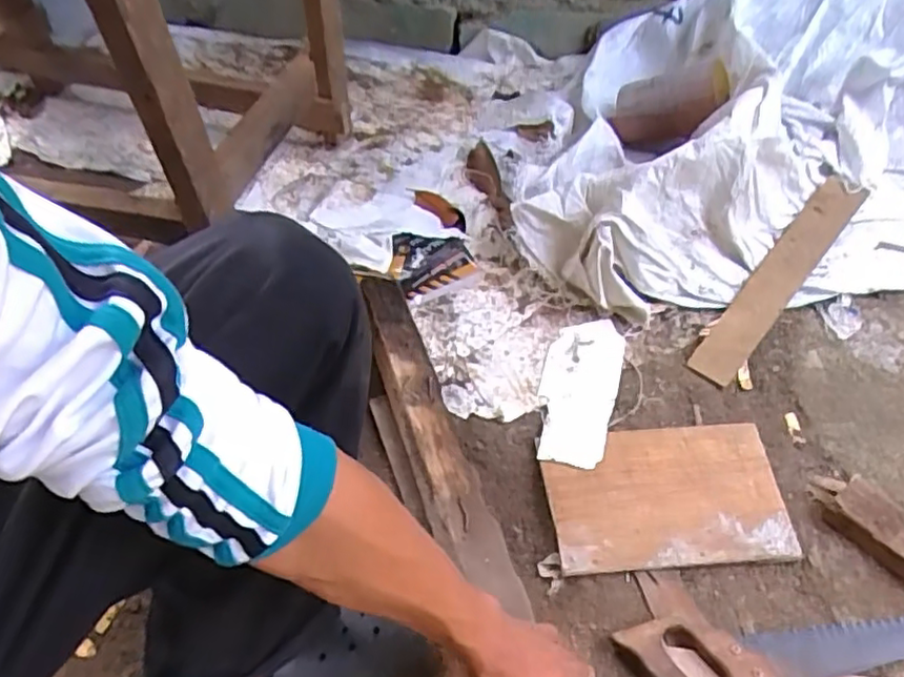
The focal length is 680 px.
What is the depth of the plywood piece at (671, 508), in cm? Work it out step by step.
Endpoints: (548, 507), (779, 490)
True size ≈ 27.1 cm
Size in pixels = √((779 − 548)² + (507 − 490)²) = 232 px
Depth = focal length × true size / size in pixels = 680 × 27.1 / 232 = 79.4 cm
